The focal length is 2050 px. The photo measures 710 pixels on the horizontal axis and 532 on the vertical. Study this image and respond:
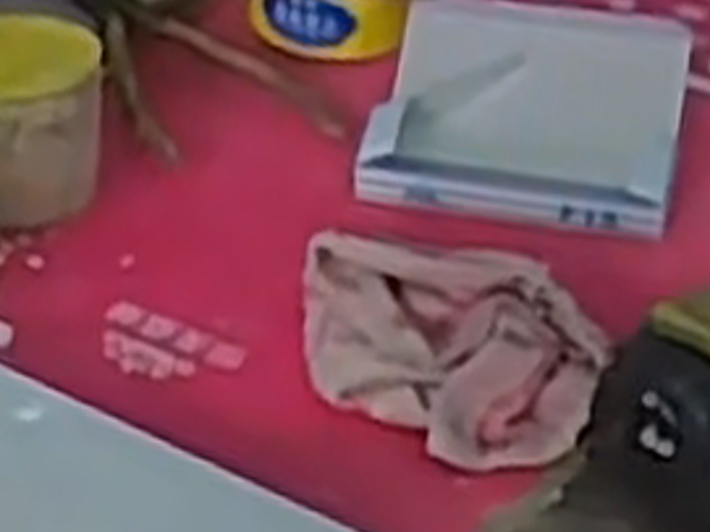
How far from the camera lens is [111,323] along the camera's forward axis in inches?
29.60

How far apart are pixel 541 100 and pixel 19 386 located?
0.30 m

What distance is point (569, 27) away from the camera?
0.91 m

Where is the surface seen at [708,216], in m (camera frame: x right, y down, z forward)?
(0.144, -0.020, 0.842)

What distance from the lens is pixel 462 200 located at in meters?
0.84

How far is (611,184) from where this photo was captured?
0.84 meters

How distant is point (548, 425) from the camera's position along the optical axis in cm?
68.3

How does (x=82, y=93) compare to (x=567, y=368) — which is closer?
(x=567, y=368)

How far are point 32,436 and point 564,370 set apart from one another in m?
0.18

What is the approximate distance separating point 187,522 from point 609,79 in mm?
349

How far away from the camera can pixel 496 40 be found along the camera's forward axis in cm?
90.8

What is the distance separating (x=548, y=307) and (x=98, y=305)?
174 millimetres

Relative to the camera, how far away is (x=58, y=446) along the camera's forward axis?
0.63m

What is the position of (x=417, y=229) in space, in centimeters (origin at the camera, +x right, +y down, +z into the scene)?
(2.5, -1.5, 82.7)

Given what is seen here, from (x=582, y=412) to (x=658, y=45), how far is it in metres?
0.26

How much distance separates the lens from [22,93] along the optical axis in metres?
0.78

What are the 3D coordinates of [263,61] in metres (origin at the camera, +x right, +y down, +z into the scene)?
(-0.042, -0.093, 0.937)

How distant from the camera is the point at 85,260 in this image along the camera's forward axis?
31.47 inches

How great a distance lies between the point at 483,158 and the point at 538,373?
18.2 cm
